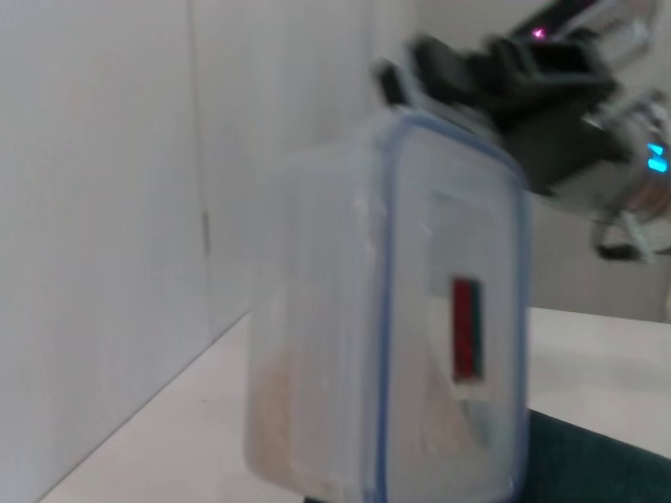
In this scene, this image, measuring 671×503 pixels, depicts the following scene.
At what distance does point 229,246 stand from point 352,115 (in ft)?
1.508

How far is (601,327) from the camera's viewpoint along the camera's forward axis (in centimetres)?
79.7

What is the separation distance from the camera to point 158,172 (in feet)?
1.762

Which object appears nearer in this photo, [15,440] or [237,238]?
[15,440]

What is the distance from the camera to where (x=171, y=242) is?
1.888 feet

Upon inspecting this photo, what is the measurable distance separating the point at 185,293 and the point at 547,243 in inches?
45.66

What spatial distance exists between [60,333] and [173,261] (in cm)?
14.7

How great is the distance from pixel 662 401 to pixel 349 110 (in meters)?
0.635

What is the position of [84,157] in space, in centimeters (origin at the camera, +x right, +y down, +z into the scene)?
(-17.0, -6.8, 44.8)

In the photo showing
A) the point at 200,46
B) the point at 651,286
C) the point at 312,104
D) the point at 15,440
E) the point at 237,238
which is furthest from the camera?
the point at 651,286

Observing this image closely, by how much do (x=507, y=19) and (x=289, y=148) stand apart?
2.803 feet

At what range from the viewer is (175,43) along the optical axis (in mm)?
535

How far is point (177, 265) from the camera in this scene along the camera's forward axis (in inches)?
23.33

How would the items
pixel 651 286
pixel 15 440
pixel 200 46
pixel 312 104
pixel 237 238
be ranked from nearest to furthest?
pixel 15 440 < pixel 200 46 < pixel 237 238 < pixel 312 104 < pixel 651 286

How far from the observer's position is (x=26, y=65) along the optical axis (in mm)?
387

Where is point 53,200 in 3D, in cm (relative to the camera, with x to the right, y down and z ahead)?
(-18.1, -3.6, 42.6)

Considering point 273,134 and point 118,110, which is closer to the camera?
point 118,110

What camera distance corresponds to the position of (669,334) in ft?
2.561

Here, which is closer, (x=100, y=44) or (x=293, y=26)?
(x=100, y=44)

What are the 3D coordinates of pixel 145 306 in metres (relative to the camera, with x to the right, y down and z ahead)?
(-0.158, 0.045, 0.551)

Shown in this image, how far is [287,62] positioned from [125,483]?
503 millimetres

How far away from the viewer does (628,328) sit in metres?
0.795

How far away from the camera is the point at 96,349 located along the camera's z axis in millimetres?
497
